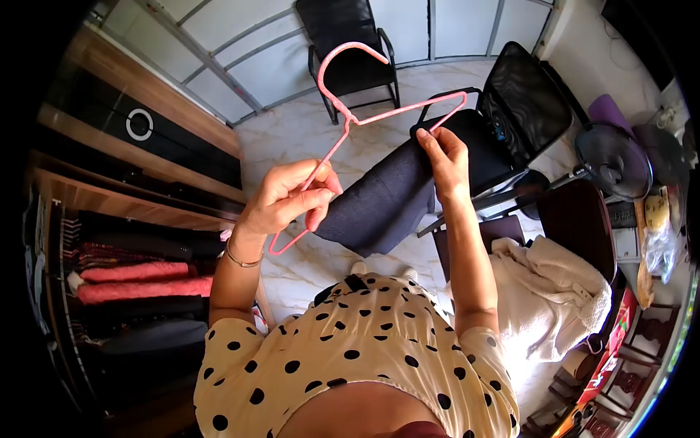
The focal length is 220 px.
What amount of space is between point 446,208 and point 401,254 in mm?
1091

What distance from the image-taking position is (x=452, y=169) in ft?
0.954

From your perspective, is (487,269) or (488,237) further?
(488,237)

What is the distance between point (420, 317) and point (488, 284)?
0.420ft

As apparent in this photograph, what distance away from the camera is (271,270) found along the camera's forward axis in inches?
61.84

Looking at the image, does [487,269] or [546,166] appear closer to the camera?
[487,269]

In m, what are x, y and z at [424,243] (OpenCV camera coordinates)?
(0.383, 0.143, 1.395)

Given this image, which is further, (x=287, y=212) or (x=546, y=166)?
(x=546, y=166)

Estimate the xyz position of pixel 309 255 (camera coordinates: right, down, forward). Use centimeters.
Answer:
(-38.7, 24.1, 152.6)

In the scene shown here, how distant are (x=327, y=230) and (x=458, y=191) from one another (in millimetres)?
206

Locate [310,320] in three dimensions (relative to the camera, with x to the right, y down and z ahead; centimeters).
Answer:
(-7.8, 14.5, 29.5)

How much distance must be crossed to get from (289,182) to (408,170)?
18.1cm

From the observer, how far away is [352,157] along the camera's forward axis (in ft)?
5.256

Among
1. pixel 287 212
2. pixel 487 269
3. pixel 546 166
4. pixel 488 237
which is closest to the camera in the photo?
pixel 287 212

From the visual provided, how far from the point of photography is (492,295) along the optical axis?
1.077ft

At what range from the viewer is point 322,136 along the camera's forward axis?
1665mm

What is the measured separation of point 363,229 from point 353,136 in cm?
132.1

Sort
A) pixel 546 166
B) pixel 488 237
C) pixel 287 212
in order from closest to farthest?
pixel 287 212 < pixel 488 237 < pixel 546 166

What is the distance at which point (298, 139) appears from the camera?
5.575ft

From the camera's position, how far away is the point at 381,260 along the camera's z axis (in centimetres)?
137.6

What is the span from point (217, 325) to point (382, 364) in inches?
9.51

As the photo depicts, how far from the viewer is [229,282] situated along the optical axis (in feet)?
0.926

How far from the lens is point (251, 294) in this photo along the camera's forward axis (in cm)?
31.7
